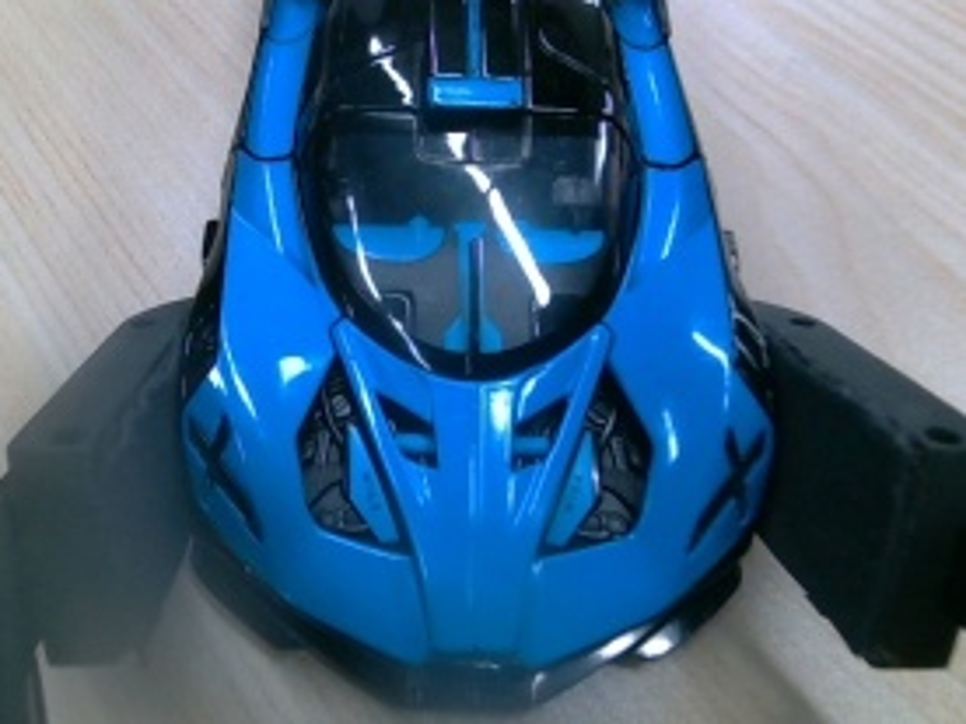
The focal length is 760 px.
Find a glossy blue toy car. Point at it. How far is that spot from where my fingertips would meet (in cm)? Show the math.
Where the fingertips would meet: at (454, 347), depth ≈ 11.2 cm
Glossy blue toy car: at (474, 421), depth ≈ 8.1 cm
Ahead = object depth − fingertip depth = 8.1 − 11.2 = -3.1 cm
Right of the fingertips ≈ 0.0 cm
Down from the fingertips ≈ 0.6 cm
Distance = √(ahead² + right² + down²) = √((-3.1)² + 0.0² + 0.6²) = 3.2 cm
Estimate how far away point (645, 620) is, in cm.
7.8
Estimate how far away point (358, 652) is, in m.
0.08
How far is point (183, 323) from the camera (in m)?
0.09
